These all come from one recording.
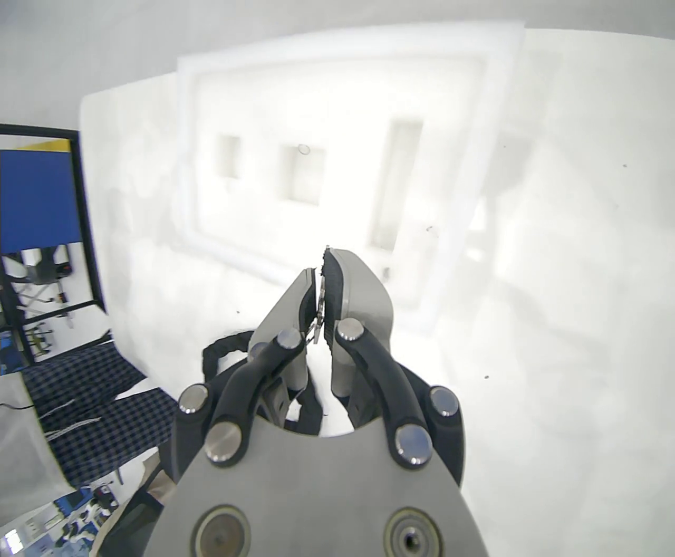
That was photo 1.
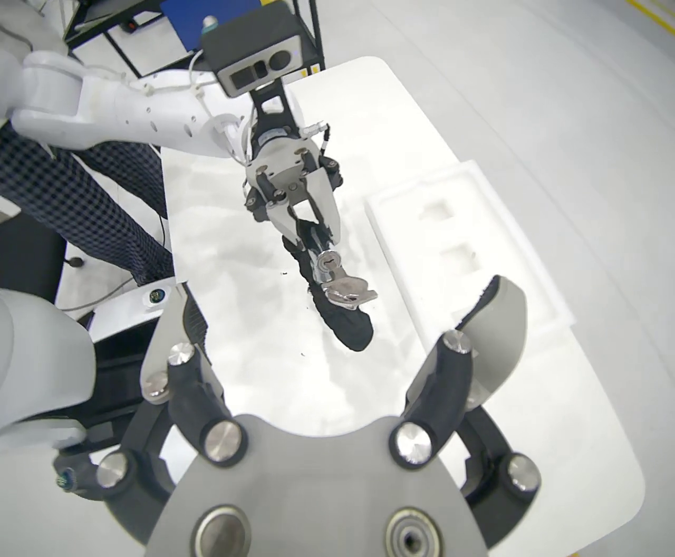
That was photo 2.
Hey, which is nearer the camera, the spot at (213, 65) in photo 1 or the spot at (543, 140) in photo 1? the spot at (543, 140) in photo 1
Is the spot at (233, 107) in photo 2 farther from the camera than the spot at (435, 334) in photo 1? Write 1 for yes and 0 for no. 1
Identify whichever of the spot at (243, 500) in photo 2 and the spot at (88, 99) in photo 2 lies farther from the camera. the spot at (88, 99) in photo 2
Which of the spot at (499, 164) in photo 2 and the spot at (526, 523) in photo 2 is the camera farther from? the spot at (499, 164) in photo 2
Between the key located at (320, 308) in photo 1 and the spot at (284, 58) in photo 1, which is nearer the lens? the key located at (320, 308) in photo 1
